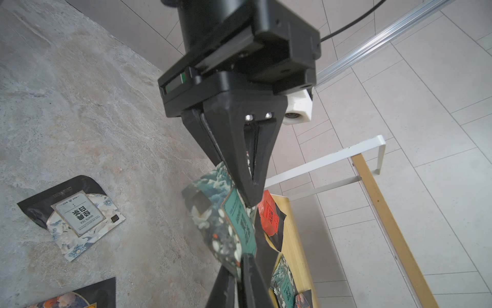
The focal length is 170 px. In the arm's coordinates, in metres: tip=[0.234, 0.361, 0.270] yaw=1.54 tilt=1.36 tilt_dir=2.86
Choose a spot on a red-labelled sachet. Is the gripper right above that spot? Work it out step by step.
Red-labelled sachet: at (267, 208)
Going straight down, the gripper lands at: (82, 305)
Offset right in the image ≈ 0.170 m
Offset up in the image ≈ 0.139 m
Image right, in the arm's axes = (cos(yaw), sin(yaw)) = (cos(1.54), sin(1.54)) = (0.031, 1.000)
Image up, in the arm's axes = (-sin(yaw), cos(yaw)) = (-1.000, 0.031)
Move = offset right × image right + offset up × image up = 0.170 × (0.031, 1.000) + 0.139 × (-1.000, 0.031) = (-0.134, 0.174) m
New position = tip + move = (0.234, 0.361) + (-0.134, 0.174) = (0.100, 0.535) m
Distance to move = √((-0.134)² + 0.174²) = 0.220 m
Lined up (within 0.02 m)? 0.220 ≥ 0.02, so no
